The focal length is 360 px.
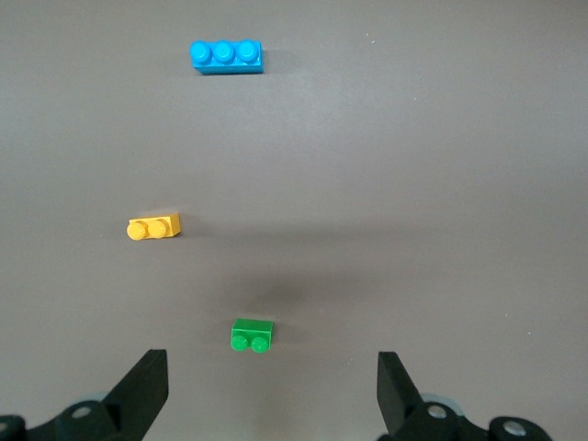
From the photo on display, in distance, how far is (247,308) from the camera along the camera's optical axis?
0.59 metres

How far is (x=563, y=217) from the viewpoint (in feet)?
1.83

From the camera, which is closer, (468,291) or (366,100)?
(366,100)

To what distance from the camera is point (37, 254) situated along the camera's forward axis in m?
0.58

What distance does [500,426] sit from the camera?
0.11 metres

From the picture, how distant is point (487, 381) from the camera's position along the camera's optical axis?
24.25 inches

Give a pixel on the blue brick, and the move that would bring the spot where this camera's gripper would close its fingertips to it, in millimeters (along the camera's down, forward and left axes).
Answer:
(226, 56), offset (-287, 310, 84)

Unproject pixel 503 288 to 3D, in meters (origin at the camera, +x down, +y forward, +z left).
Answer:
(0.105, 0.583, -0.340)

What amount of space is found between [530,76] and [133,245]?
66.2 centimetres

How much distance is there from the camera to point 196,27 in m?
0.51

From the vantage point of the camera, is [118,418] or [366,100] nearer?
[118,418]

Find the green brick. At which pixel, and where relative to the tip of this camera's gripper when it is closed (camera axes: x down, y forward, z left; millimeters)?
[253,334], offset (111, 395, 58)

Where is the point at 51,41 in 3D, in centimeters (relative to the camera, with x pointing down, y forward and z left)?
(-26.8, 51.8, 35.9)

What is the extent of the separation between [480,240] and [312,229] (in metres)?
0.27

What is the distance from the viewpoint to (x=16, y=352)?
2.016 ft

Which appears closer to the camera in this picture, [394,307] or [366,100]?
[366,100]

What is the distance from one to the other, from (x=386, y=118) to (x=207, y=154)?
0.910 feet

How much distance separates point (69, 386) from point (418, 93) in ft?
2.51

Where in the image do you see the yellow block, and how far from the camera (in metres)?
[152, 226], 0.517 metres

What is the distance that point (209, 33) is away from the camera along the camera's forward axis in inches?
20.23
